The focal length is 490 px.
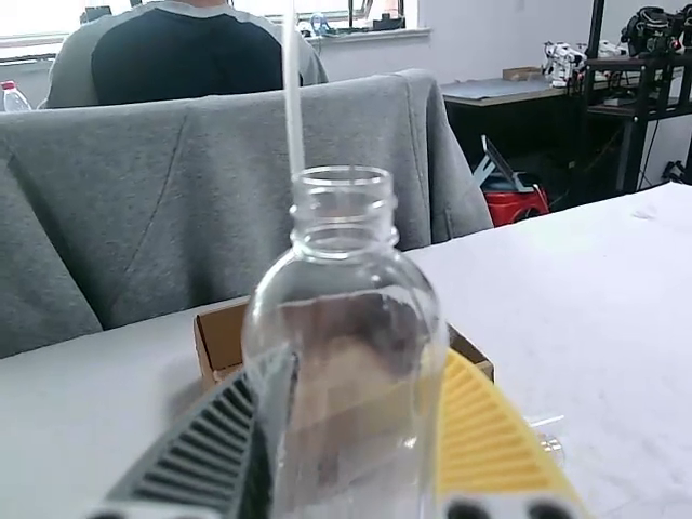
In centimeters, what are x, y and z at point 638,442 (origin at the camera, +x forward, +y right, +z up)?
(29.3, 17.5, -10.9)

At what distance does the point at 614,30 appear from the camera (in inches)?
82.04

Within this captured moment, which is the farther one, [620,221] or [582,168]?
[582,168]

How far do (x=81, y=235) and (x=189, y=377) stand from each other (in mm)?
186

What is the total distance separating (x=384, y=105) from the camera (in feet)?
1.606

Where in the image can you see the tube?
(292, 85)

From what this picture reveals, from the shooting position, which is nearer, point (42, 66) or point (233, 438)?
point (233, 438)

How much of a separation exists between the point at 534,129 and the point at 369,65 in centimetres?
75.2

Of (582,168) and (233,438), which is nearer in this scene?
(233,438)

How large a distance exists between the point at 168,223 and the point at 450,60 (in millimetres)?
2013

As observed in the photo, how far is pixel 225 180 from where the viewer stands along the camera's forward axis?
1.604 feet

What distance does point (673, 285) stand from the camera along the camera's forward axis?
443mm

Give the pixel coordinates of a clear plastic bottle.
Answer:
[343, 357]

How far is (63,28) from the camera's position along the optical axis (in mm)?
1727

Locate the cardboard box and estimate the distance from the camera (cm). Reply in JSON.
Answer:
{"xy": [215, 336], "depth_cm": 38.9}

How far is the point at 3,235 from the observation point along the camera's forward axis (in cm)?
44.9

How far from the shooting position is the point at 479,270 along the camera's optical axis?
0.514 metres

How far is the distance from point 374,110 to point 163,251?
25.9cm

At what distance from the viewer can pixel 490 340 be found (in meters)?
0.403

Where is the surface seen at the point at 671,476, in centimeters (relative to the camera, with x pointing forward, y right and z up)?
(26.8, 17.9, -11.8)
